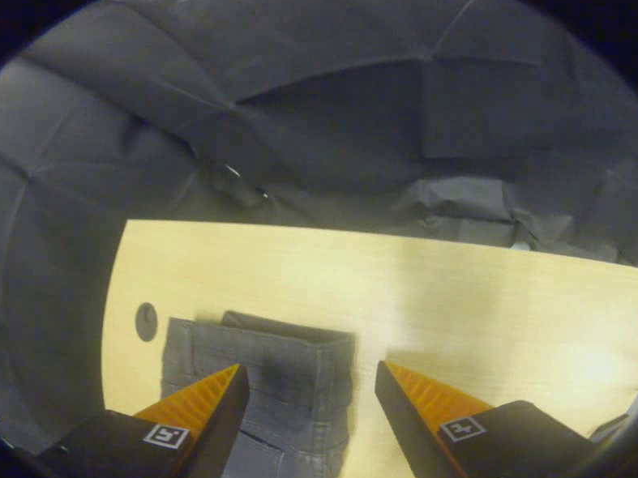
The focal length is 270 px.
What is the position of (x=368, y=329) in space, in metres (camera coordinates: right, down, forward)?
(0.033, 0.066, 0.157)

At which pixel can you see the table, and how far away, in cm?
(452, 305), 14.7 cm

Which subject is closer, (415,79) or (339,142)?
(415,79)

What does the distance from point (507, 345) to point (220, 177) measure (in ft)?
2.639

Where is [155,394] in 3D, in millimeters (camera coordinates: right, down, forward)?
(-174, 182, 187)

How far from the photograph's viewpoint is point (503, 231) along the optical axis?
66.6 centimetres

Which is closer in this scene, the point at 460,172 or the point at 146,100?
the point at 146,100

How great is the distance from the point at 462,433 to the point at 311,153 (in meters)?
0.615

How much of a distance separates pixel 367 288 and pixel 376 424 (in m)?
0.109

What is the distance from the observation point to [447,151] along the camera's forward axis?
1.763 feet

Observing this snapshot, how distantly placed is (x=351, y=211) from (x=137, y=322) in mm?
727

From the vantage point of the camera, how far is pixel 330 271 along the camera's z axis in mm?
181

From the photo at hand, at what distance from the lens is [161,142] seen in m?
0.506

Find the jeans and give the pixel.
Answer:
[296, 418]

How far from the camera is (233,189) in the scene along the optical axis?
797 millimetres

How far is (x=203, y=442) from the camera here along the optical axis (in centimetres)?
5.5

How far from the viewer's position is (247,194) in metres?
0.836

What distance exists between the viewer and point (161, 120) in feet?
1.434

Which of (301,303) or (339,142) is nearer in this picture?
(301,303)
